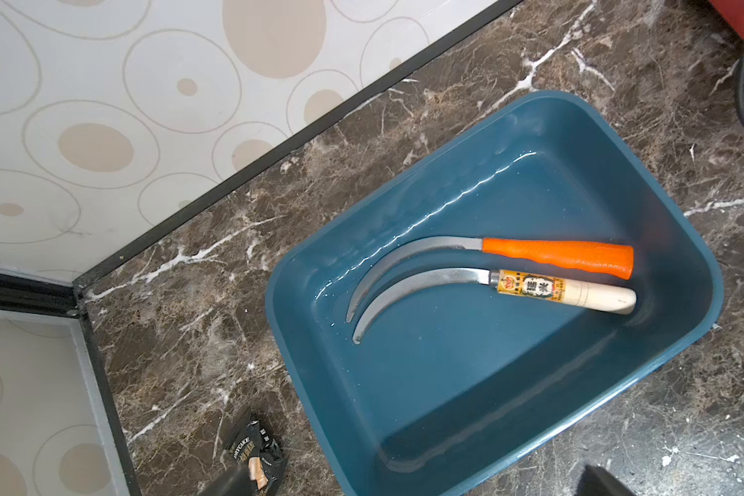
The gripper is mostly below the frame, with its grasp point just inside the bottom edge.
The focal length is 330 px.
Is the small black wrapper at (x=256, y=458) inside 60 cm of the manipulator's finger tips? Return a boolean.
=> true
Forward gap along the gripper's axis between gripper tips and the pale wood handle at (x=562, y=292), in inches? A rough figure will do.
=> 9 in
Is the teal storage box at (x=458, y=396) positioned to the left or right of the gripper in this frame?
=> right
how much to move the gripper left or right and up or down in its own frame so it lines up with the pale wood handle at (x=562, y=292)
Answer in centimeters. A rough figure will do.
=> right by 14 cm / down by 5 cm
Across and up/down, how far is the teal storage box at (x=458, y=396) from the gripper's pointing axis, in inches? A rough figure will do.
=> right by 2 in / down by 6 in
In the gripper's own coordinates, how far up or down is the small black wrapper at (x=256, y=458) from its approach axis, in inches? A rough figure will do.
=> down by 8 in
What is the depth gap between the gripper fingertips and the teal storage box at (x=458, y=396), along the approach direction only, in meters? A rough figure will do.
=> 0.19 m
